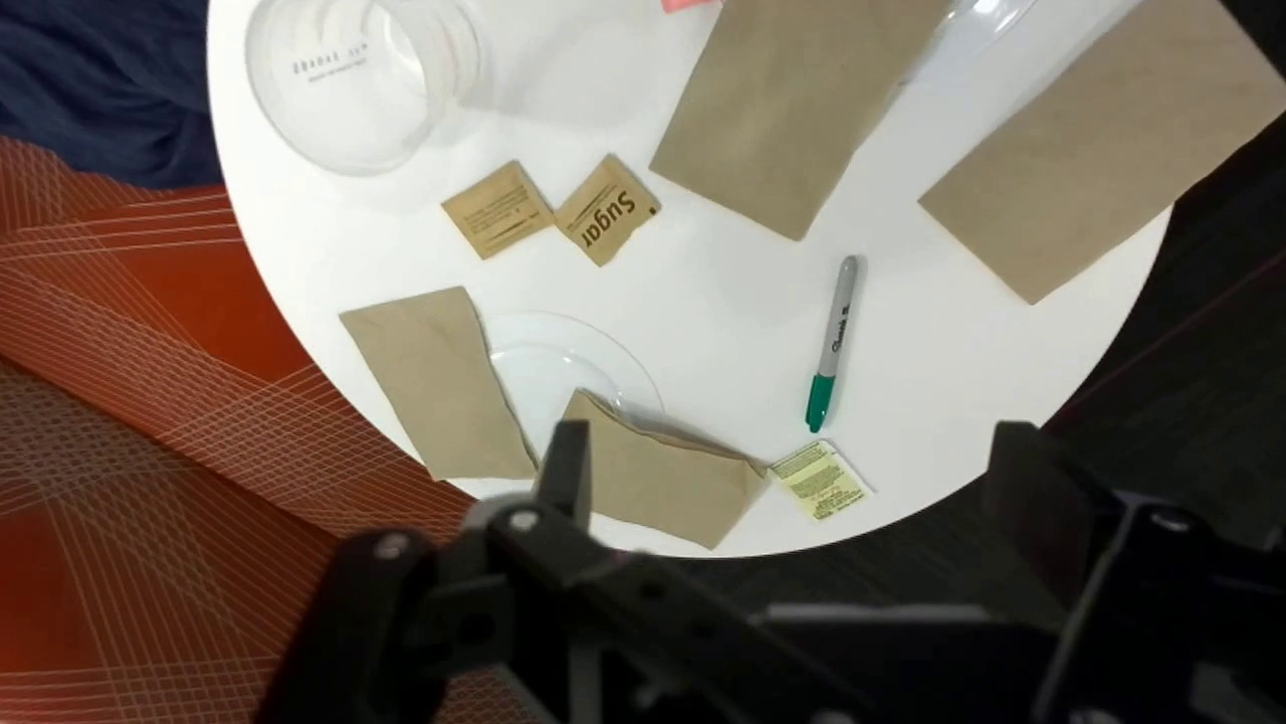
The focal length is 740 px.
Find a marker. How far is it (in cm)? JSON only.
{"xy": [833, 341], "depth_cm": 49.2}
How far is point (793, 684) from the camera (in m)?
0.07
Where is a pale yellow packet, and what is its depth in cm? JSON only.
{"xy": [819, 479], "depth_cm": 56.0}
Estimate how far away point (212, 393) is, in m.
0.97
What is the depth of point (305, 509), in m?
1.06
